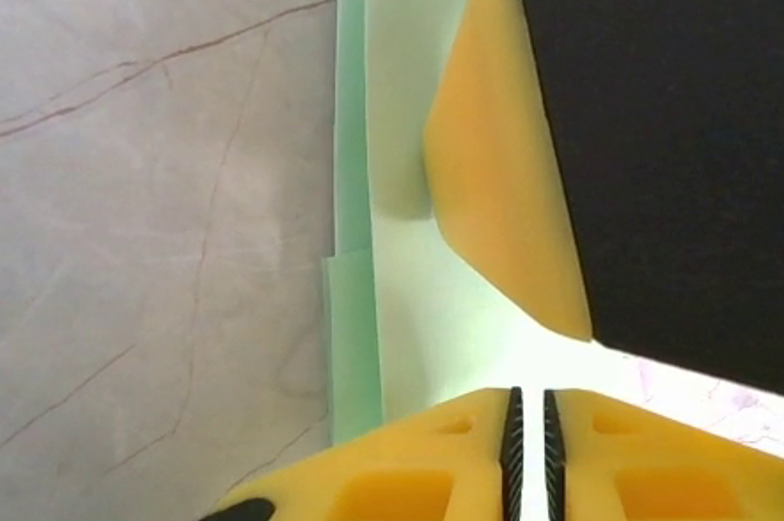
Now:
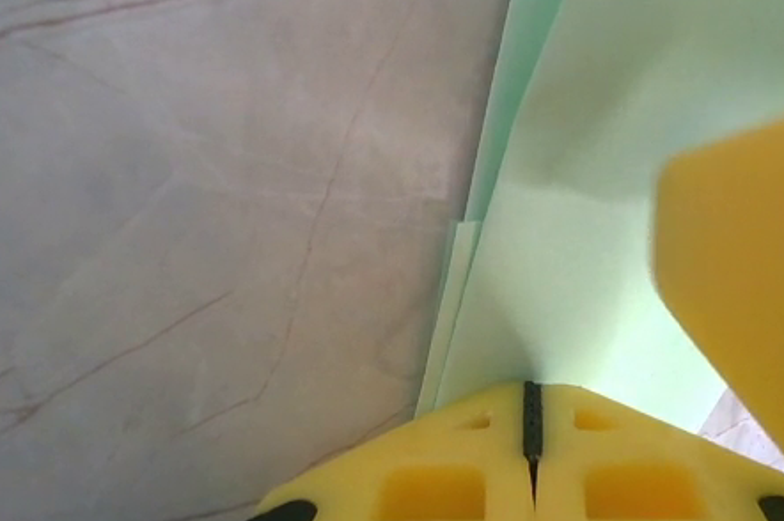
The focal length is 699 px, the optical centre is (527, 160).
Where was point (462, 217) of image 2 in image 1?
[332, 252]
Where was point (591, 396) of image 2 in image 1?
moved
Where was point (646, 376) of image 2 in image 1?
[544, 366]
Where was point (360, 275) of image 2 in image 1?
[247, 315]
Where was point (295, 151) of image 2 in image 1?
[168, 223]
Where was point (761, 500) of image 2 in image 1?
on the gripper
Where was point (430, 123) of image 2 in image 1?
[283, 181]
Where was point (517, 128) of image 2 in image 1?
[364, 172]
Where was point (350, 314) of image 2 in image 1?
[244, 349]
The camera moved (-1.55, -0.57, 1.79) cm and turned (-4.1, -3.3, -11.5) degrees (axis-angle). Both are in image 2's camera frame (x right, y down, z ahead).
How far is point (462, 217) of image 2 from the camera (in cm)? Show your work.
Match in image 1: (332, 252)
Lens distortion: small
Without the rotation = (332, 252) rotated by (4.1, 3.3, 11.5) degrees = (366, 165)
Disparity in x = 366 − 462 = -96 px
Pixels from centre = 366 − 527 = -161 px
Depth = (focal length × move right − pixels from centre × move ahead) ÷ disparity = (699 × (-1.55) − (-161) × 1.79) ÷ (-96) = (-1083.45 − (-288.19)) ÷ (-96) = -795.26 ÷ (-96) = 8.3 cm
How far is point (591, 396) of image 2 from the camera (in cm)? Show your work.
Match in image 1: it moved, so can't triangulate
Depth by eye ≈ 8.4 cm
